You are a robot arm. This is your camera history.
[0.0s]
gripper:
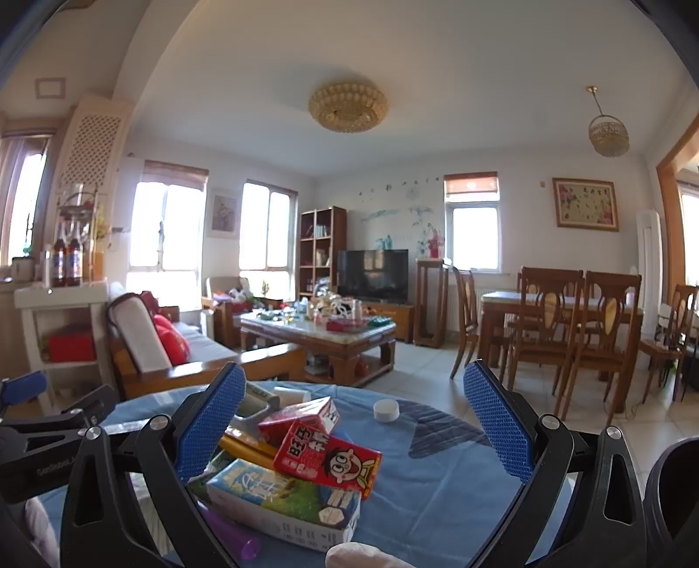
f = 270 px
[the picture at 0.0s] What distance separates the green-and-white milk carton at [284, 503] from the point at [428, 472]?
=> 0.15 metres
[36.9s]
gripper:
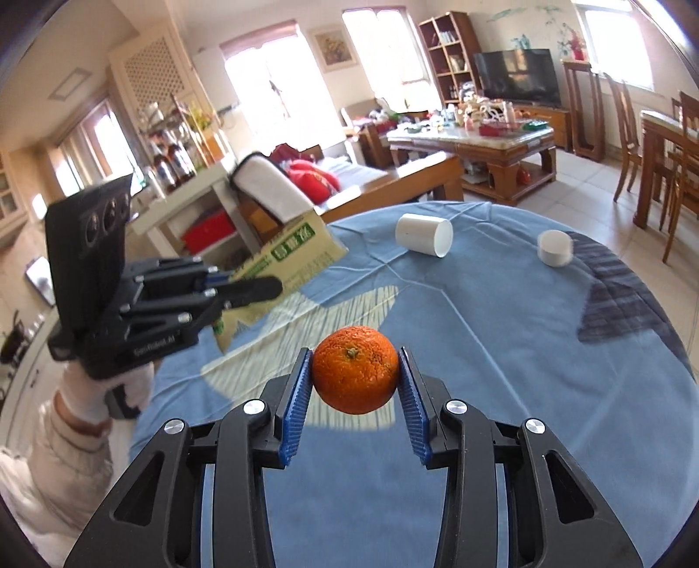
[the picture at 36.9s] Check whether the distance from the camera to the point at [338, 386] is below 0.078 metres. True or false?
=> false
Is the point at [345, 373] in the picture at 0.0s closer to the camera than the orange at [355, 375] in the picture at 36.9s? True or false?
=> false
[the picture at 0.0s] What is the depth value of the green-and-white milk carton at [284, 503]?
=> 0.17 metres
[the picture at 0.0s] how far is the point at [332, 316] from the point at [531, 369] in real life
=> 2.12 metres
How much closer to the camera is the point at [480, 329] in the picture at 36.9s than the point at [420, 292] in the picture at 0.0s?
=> 3.38 metres
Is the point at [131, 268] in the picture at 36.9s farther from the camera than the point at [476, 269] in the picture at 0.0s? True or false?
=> false
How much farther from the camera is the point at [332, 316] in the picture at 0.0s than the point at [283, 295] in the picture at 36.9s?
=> 2.23 metres
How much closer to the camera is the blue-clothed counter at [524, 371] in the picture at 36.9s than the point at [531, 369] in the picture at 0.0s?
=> 2.10 metres
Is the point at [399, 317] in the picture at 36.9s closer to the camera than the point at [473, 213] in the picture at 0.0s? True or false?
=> true
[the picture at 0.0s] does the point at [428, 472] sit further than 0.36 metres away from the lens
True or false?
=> false
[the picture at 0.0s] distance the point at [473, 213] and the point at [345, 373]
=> 2.91 metres
